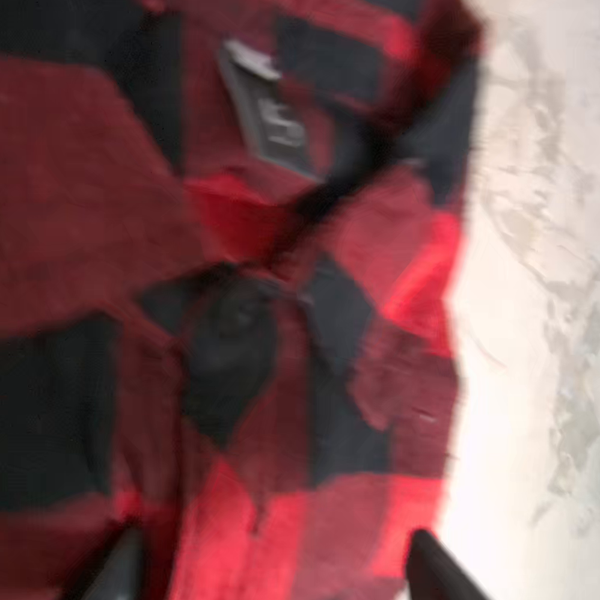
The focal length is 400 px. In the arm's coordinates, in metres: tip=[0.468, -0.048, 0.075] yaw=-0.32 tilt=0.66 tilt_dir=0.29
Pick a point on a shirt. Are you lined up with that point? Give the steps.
Shirt: at (32, 254)
Where the gripper would land if it went straight down: (268, 551)
Offset right in the picture ≈ -0.045 m
Offset up in the picture ≈ 0.063 m
Picture right, in the arm's axes = (cos(yaw), sin(yaw)) = (cos(-0.32), sin(-0.32)) = (0.949, -0.315)
Picture up, in the arm's axes = (-sin(yaw), cos(yaw)) = (0.315, 0.949)
Move = offset right × picture right + offset up × picture up = -0.045 × (0.949, -0.315) + 0.063 × (0.315, 0.949) = (-0.023, 0.074) m
New position = tip + move = (0.468, -0.048) + (-0.023, 0.074) = (0.445, 0.026) m
Length of the move = √((-0.023)² + 0.074²) = 0.077 m
Lined up (within 0.02 m)? 0.077 ≥ 0.02, so no
